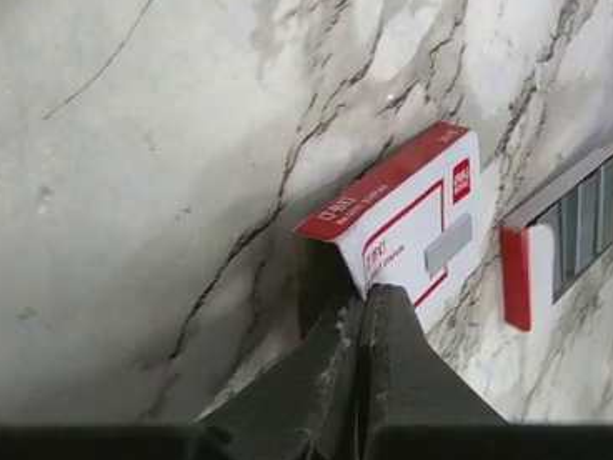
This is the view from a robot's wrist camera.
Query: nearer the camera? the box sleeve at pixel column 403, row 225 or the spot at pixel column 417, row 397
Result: The spot at pixel column 417, row 397.
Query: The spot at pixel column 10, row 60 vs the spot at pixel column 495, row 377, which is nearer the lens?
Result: The spot at pixel column 10, row 60.
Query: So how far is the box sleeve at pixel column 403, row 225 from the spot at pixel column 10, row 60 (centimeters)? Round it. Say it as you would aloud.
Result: Eight centimetres.
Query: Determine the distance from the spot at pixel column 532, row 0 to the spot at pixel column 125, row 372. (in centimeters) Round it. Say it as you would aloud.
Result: Sixteen centimetres.
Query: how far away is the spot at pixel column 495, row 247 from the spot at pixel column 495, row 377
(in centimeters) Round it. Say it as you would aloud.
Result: Five centimetres.
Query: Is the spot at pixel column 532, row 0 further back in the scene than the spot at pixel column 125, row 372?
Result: Yes.
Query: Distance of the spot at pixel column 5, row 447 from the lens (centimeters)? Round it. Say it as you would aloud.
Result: Four centimetres.
